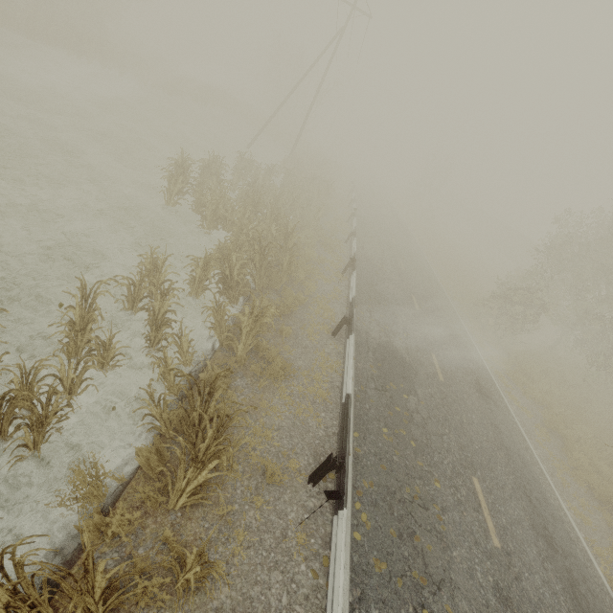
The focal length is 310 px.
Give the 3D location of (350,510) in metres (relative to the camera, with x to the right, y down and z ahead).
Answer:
(0.82, 3.81, 5.74)

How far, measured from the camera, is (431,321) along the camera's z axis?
589 inches

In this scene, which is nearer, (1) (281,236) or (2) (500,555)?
(2) (500,555)

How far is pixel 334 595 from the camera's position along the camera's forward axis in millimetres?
3992

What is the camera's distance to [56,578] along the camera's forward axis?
2795 mm

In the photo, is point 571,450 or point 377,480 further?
point 571,450

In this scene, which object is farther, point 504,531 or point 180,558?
point 504,531

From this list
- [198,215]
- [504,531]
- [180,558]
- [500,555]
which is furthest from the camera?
[198,215]

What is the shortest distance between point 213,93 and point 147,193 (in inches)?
1139

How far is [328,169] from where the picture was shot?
108ft

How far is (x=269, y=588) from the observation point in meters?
4.43

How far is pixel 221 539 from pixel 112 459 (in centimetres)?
224

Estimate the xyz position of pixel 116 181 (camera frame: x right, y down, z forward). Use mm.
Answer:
(-7705, -5066, 12422)

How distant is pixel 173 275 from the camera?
31.8 ft

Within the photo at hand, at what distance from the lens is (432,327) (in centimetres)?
1445

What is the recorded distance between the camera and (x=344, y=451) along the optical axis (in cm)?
581

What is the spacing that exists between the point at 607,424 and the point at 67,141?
94.0ft

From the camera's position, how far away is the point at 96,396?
588 cm

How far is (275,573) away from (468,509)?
4833 mm

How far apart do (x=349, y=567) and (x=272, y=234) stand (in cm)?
1028

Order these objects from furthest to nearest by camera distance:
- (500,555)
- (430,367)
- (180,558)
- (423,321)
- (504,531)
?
1. (423,321)
2. (430,367)
3. (504,531)
4. (500,555)
5. (180,558)

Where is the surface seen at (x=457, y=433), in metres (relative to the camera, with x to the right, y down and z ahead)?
(4.41, 3.71, 8.96)
